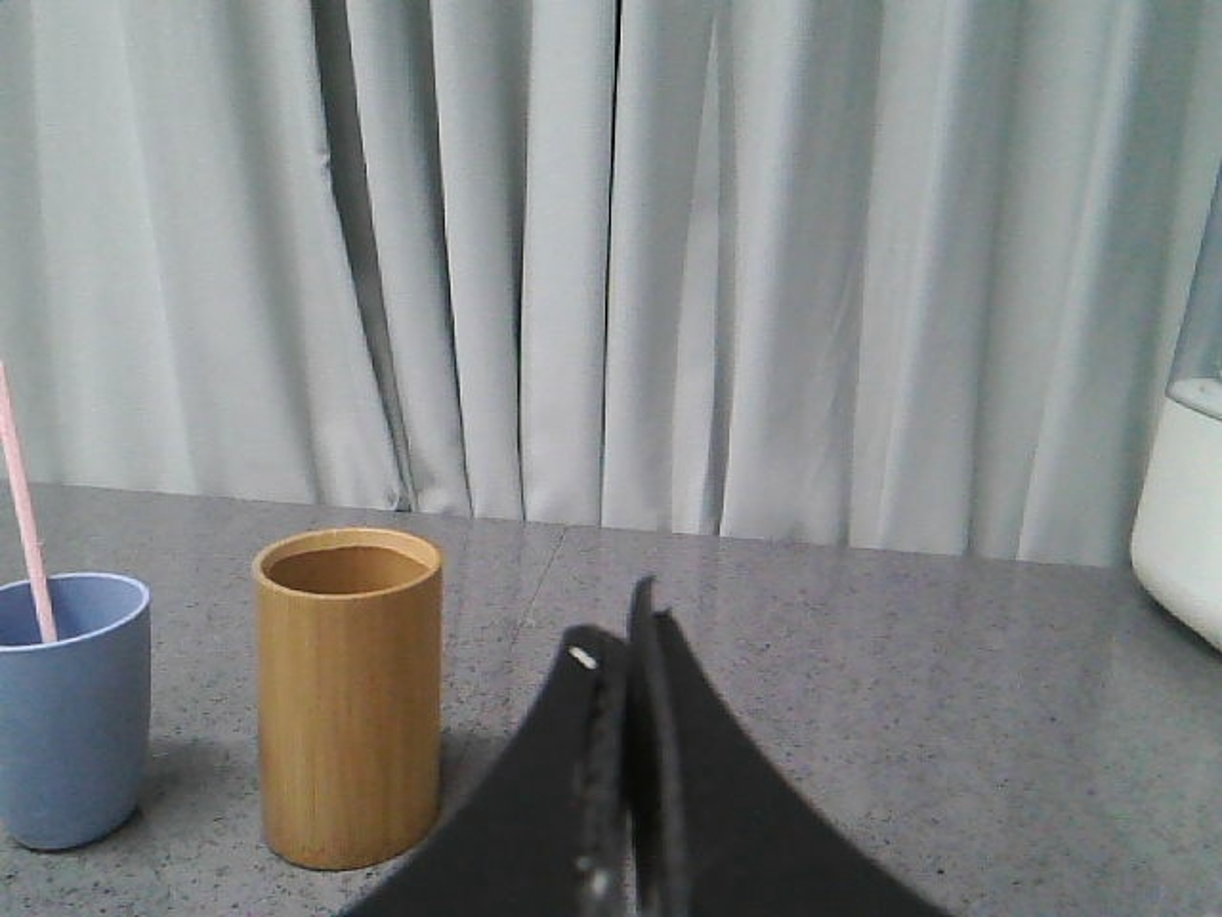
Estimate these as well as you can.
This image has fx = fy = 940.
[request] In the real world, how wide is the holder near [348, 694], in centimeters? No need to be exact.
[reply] That'd be about 8 cm.
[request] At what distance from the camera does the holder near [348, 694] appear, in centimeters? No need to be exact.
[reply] I'd say 39 cm.
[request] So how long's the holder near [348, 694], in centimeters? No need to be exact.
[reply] Around 15 cm, longest side.
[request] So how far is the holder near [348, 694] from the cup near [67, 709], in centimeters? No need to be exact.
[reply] Around 12 cm, point to point.
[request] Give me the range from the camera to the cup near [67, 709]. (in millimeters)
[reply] Its depth is about 397 mm.
